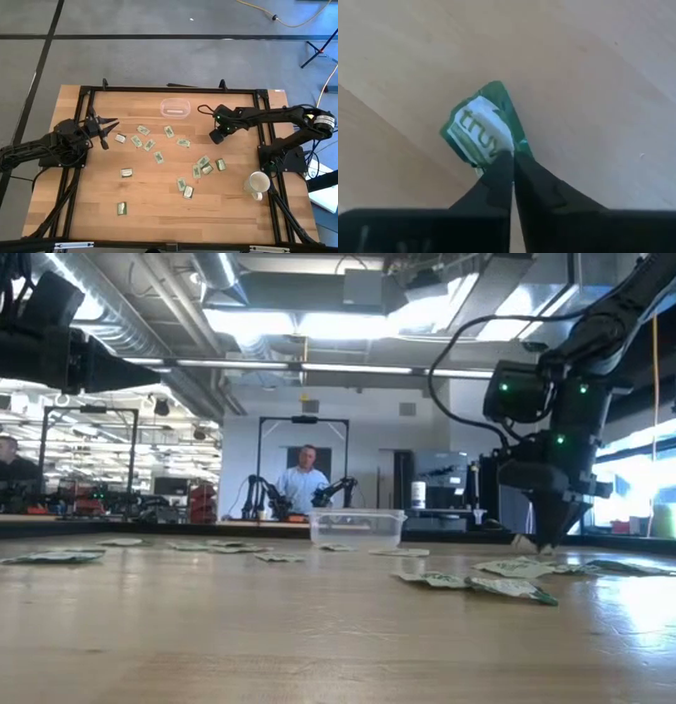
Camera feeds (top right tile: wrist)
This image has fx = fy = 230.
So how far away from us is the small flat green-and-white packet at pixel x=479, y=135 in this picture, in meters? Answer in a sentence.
The range from the camera to the small flat green-and-white packet at pixel x=479, y=135 is 0.096 meters.
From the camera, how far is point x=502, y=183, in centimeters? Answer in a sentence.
The distance between the lens and point x=502, y=183 is 7.0 centimeters.
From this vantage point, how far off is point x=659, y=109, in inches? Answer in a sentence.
The estimated depth of point x=659, y=109 from the camera is 4.3 inches.
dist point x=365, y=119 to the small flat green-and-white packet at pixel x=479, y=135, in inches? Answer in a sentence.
The segment joining point x=365, y=119 and the small flat green-and-white packet at pixel x=479, y=135 has a length of 2.1 inches.
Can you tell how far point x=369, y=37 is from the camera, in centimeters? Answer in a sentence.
The z-distance from the camera to point x=369, y=37 is 9.6 centimeters.
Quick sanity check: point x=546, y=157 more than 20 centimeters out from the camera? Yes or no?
No
